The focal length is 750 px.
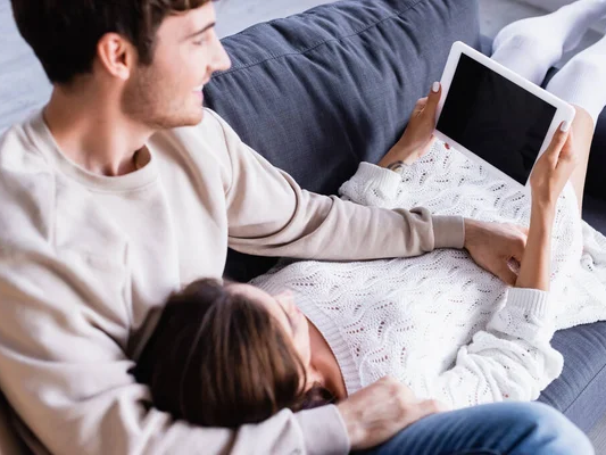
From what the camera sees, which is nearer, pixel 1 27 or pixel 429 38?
pixel 429 38

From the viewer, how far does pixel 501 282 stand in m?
1.44

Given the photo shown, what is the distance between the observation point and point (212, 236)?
3.89ft

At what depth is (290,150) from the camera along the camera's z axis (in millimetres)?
1479

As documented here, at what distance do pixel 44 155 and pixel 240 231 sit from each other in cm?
46

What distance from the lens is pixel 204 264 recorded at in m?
1.17

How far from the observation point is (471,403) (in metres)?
1.22

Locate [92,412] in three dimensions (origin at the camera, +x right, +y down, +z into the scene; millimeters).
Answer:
(-251, 221, 901)

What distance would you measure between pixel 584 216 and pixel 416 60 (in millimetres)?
549

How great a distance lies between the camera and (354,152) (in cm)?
161

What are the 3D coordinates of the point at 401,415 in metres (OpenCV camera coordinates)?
(0.14, 0.27, 1.06)

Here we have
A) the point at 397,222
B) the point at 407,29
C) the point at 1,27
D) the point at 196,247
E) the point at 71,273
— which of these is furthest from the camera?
the point at 1,27

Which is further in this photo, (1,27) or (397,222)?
(1,27)

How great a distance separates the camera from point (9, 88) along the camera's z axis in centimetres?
271

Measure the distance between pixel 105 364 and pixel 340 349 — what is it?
43cm

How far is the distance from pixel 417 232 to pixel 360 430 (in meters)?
0.51

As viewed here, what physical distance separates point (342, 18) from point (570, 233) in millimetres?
677

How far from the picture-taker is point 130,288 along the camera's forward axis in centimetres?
102

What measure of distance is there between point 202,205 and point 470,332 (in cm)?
56

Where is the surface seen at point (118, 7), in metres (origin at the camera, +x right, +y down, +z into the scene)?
(-0.22, -0.27, 0.91)

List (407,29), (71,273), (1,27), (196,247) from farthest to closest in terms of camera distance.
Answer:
(1,27) → (407,29) → (196,247) → (71,273)

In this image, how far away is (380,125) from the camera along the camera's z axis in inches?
64.6

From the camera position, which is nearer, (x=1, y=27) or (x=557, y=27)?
(x=557, y=27)
